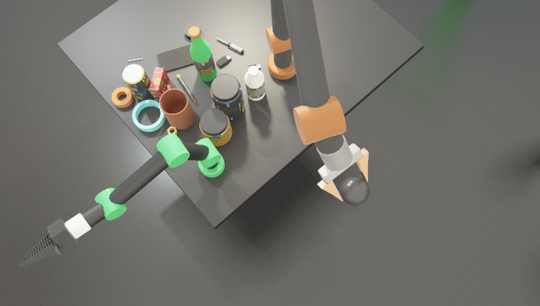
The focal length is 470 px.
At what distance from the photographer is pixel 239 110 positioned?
138.1 centimetres

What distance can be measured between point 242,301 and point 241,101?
3.385 ft

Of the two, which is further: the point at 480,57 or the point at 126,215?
the point at 480,57

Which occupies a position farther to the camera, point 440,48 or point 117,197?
point 440,48

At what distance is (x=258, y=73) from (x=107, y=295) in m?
1.305

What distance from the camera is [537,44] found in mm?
2388

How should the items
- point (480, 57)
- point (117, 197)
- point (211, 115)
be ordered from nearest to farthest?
1. point (117, 197)
2. point (211, 115)
3. point (480, 57)

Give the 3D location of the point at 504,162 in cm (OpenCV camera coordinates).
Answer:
(110.1, 4.6, 218.9)

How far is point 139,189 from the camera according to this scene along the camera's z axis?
1151 mm

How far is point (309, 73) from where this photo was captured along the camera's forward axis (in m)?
0.856

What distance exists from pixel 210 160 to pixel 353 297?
1109 mm

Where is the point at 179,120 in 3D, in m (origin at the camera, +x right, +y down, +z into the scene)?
(-0.261, -0.095, 1.353)

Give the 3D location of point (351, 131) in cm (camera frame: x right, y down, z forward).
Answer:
(39.7, -10.3, 226.3)

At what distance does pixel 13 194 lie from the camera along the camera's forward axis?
2.210m

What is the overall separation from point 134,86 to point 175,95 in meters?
0.120

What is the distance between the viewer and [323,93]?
860 millimetres

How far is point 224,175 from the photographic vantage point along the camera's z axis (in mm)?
1364

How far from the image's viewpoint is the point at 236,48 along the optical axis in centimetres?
148.6

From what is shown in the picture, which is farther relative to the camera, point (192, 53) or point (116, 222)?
point (116, 222)

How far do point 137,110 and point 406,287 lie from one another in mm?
1361

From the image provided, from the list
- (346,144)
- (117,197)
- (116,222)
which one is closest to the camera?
(346,144)

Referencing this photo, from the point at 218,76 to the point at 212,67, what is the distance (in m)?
0.112

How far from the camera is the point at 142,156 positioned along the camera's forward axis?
2253 millimetres
